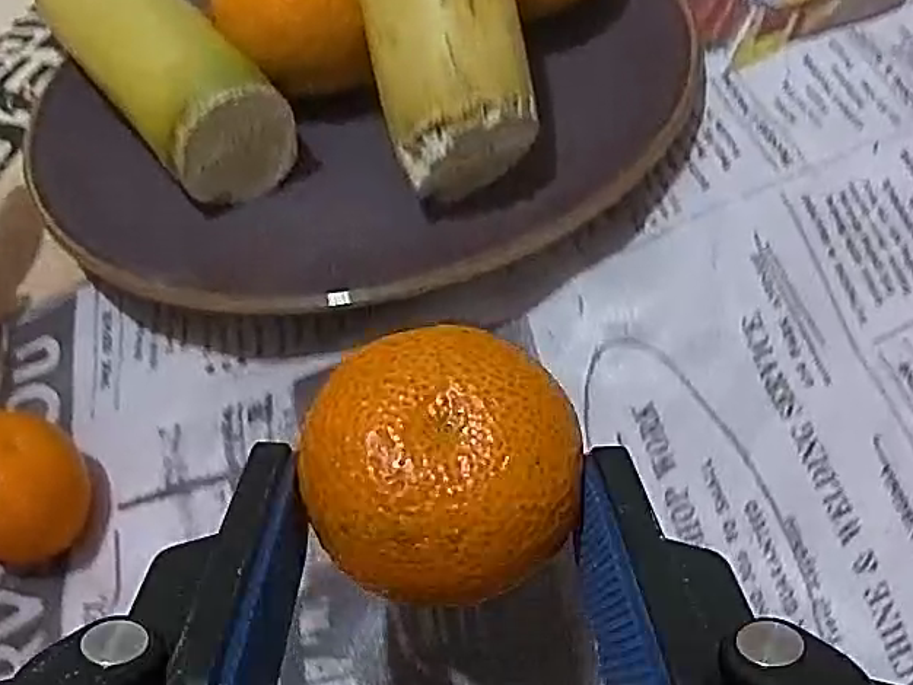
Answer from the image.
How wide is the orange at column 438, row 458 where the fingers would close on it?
Looks like 3.6 cm.
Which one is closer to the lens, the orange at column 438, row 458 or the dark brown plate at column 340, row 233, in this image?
The nearer one is the orange.
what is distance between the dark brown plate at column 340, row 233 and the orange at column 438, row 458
Straight line: 12.5 cm.
